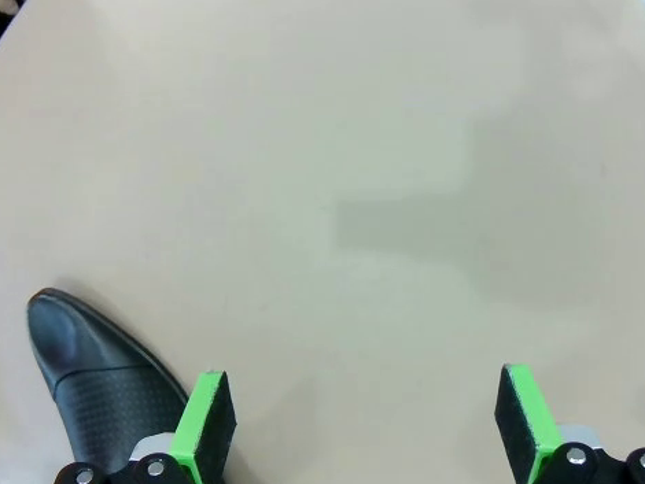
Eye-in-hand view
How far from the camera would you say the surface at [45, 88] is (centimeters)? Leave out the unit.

31.3

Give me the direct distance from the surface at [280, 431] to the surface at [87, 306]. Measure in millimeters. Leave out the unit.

159

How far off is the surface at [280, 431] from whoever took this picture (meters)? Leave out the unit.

0.317

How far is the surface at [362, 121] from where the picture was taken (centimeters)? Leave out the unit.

26.5

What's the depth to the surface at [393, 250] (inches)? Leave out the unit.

10.8

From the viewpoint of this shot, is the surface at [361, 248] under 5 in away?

No.

